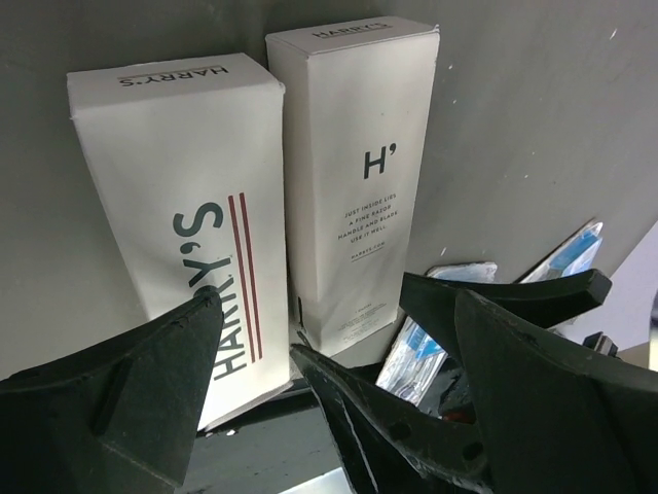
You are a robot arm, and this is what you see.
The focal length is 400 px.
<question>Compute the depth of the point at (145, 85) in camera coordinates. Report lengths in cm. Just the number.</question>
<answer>11.2</answer>
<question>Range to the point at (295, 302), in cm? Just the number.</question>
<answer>21.1</answer>
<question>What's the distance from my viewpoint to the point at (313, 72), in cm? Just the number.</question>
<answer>12.6</answer>
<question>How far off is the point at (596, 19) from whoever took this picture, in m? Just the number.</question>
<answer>0.250</answer>
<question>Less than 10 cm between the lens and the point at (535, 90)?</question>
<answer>No</answer>
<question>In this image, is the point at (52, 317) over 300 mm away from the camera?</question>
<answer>No</answer>
